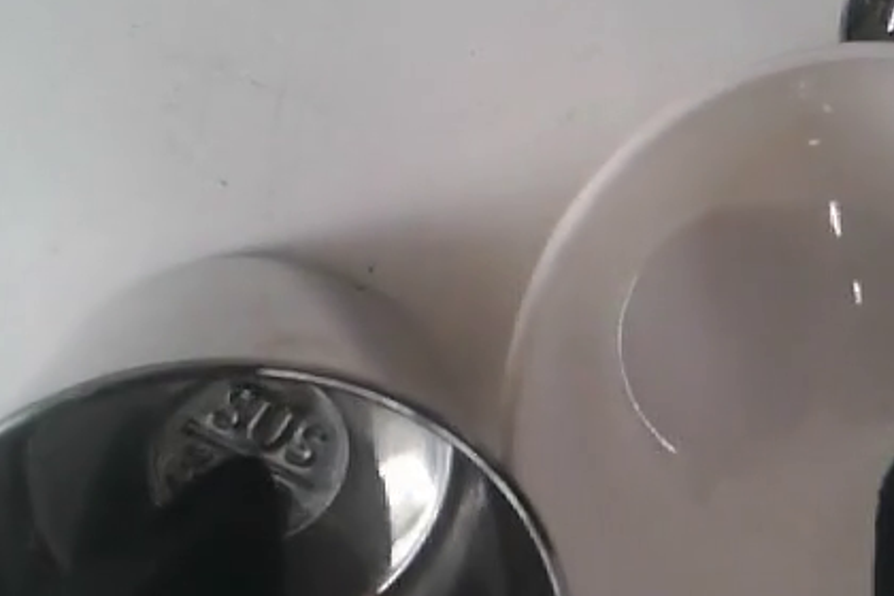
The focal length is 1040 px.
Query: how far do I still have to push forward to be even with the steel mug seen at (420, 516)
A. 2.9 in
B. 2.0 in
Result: A
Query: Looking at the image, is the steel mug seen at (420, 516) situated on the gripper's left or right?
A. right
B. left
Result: B
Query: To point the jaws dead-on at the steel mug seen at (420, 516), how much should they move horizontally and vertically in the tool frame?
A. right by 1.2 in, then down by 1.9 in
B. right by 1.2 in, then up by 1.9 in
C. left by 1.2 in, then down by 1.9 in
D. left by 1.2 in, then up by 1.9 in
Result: C
